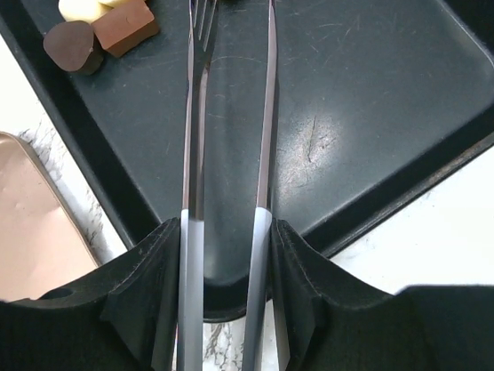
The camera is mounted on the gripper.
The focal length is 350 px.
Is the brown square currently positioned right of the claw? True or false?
false
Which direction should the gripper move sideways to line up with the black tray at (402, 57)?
right
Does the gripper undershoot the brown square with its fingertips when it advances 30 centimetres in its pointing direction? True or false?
false
